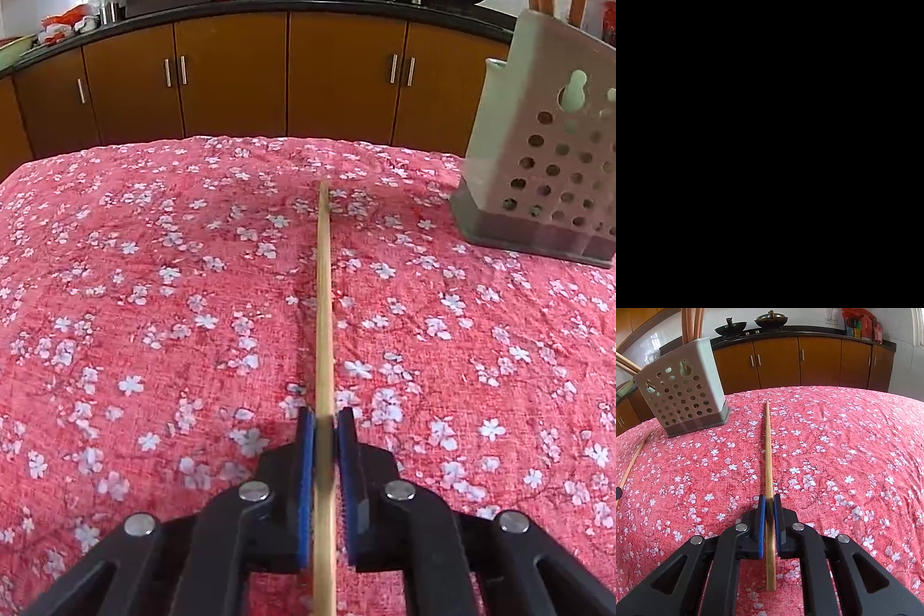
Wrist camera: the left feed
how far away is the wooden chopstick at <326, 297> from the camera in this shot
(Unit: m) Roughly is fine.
0.16
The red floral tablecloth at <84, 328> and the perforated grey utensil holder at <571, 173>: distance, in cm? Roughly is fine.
27
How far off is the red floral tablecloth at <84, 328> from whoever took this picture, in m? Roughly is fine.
0.15
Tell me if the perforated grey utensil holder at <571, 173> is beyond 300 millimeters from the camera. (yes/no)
No.
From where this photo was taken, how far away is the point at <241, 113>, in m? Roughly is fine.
1.16
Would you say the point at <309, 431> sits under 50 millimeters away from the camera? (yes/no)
No.
